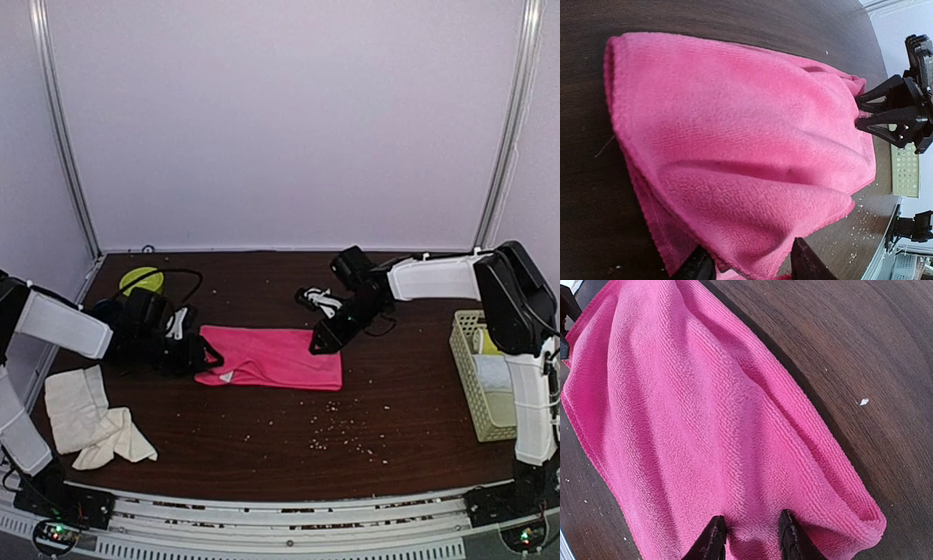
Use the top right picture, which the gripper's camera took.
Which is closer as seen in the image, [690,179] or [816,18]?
[690,179]

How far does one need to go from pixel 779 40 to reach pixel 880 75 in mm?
447

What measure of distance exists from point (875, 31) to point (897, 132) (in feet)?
2.023

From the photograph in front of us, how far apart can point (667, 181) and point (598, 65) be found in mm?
68

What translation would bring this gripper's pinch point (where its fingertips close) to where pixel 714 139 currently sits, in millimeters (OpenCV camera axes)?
(-19, -56, 2)

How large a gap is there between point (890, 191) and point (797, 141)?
18.62 inches

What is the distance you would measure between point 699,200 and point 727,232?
0.83 inches

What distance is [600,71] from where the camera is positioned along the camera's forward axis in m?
0.071

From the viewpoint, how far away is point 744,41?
0.430 ft

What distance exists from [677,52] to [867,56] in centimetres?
45.4

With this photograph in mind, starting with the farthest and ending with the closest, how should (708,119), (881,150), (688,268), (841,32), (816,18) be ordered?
(881,150), (841,32), (816,18), (708,119), (688,268)

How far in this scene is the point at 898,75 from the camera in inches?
7.59

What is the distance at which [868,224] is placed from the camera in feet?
0.983

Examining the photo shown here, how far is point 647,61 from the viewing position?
2.74 inches

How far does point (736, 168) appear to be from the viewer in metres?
0.105

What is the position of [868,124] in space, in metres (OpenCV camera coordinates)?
(0.141, -0.026, 0.206)

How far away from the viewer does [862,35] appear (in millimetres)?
372

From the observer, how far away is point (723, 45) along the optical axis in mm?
95

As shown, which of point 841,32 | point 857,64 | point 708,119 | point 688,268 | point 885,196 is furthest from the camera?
point 885,196

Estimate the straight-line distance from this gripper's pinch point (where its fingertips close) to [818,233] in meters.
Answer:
0.115

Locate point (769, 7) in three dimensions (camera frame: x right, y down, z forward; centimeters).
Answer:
(1.7, -13.1, 15.4)

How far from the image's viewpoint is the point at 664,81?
0.259 ft

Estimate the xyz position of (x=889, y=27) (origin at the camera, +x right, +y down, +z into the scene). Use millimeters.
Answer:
(511, -441, 512)

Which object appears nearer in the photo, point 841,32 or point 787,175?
point 787,175

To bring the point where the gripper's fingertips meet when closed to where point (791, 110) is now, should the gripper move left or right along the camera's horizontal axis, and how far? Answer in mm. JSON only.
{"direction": "right", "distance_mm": 26}

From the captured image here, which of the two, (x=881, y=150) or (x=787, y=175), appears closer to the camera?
(x=787, y=175)

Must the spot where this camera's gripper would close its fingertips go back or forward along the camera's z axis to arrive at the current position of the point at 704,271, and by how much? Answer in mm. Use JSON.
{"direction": "back", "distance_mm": 28}
